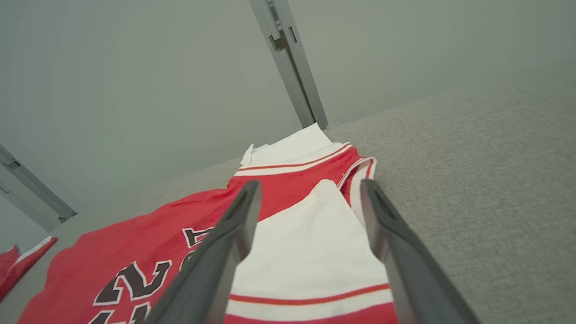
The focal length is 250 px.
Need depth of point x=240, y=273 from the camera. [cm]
19.7

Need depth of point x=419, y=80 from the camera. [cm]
59.4

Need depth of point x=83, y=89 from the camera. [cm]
70.5

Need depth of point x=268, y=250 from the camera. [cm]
20.7

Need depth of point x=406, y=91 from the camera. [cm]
61.1

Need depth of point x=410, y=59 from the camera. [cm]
57.1

